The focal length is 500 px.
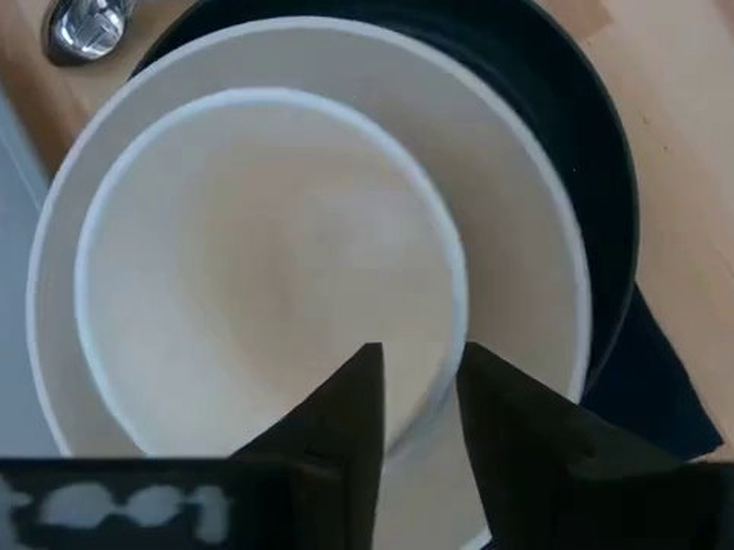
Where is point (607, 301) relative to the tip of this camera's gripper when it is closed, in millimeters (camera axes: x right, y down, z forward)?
(66, -12, 52)

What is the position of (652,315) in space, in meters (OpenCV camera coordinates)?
(0.109, 0.015, 0.185)

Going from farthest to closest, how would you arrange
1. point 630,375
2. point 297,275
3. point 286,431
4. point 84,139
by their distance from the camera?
point 630,375
point 297,275
point 84,139
point 286,431

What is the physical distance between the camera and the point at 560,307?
11.8 cm

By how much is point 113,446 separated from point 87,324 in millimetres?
36

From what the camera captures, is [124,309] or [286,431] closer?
[286,431]

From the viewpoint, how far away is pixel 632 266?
0.513 feet

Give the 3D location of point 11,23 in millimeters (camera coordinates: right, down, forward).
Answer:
(-165, -117, 235)

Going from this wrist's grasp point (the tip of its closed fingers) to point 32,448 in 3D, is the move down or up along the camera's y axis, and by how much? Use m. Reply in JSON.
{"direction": "down", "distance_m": 0.059}

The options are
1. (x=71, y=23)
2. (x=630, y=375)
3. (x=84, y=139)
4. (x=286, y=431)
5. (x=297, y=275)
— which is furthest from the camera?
(x=71, y=23)

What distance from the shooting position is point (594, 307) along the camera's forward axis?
163mm

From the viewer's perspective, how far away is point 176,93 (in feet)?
0.43

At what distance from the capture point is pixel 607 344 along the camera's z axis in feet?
0.52

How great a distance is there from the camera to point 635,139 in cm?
19.1

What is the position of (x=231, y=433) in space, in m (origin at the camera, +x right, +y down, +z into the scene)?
(-0.038, 0.044, 0.138)

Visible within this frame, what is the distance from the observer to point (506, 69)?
0.18m

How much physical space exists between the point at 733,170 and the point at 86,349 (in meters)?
0.23

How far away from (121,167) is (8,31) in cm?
16.7

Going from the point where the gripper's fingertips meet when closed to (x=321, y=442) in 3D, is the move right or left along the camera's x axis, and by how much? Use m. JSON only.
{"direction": "left", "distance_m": 0.019}

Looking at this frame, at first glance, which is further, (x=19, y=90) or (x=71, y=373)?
(x=19, y=90)

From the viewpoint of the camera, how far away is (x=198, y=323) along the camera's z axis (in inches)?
5.82

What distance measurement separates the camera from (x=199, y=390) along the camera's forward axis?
5.60 inches

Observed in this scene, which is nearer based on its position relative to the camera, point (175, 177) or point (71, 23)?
point (175, 177)

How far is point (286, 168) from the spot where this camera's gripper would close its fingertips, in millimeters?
68

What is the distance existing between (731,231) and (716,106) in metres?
0.05

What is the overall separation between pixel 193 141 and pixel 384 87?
0.05 meters

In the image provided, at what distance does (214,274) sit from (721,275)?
0.609 feet
